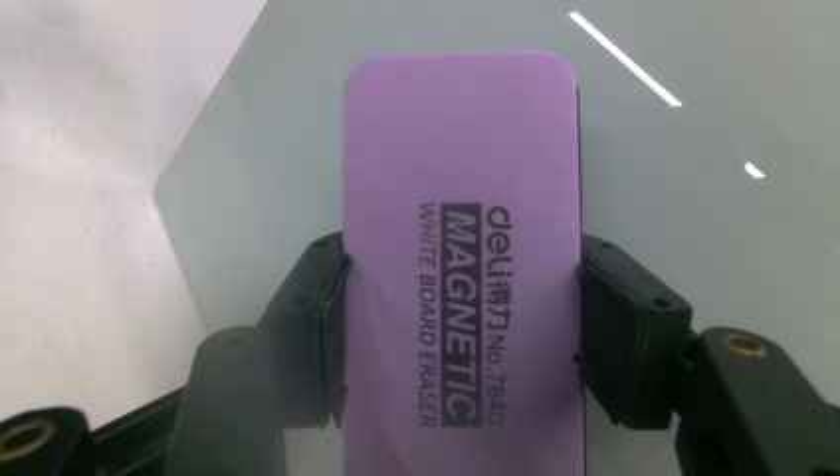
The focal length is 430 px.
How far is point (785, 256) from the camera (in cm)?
9.9
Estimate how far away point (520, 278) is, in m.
0.085
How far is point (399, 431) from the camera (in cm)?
8.6
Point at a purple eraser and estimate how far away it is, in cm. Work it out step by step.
Location: (464, 401)
Edge pixels: (355, 263), (577, 263)
Size in pixels = 577 - 355 = 222 px
Physical size ≈ 4.4 cm
Distance from the camera = focal length × physical size / size in pixels = 430 × 4.4 / 222 = 8.5 cm
